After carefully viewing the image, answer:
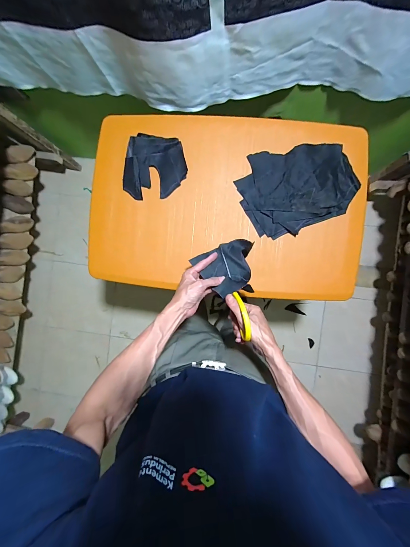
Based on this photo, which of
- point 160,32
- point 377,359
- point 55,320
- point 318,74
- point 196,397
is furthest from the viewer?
point 55,320

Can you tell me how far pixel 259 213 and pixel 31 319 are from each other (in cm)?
156.5

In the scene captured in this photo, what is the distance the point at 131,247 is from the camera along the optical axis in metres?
0.685

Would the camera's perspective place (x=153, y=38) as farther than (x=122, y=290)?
No

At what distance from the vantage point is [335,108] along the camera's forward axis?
80.9 centimetres

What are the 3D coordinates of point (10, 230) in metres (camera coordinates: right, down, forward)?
(-0.965, -0.214, 1.194)

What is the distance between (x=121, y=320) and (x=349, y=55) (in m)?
1.431

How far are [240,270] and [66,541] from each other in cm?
49.5

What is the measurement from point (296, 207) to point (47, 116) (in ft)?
4.413

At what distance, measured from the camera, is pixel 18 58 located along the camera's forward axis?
0.732 meters

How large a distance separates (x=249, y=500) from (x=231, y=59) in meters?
0.858

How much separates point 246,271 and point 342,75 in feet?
2.049

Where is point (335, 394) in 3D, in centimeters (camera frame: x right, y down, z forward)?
(75.8, 69.9, 139.4)

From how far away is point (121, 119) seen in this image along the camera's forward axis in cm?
67.7

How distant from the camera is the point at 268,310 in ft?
4.583

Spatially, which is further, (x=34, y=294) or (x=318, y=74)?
(x=34, y=294)

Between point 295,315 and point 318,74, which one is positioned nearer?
point 318,74

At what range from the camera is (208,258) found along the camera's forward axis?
0.576 m

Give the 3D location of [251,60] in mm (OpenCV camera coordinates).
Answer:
(118, -547, 619)

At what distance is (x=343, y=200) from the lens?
2.106 feet

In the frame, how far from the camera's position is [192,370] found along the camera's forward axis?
1.573 feet

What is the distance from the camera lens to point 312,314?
1373 mm

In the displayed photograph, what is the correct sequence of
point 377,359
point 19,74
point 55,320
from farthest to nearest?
point 55,320, point 377,359, point 19,74
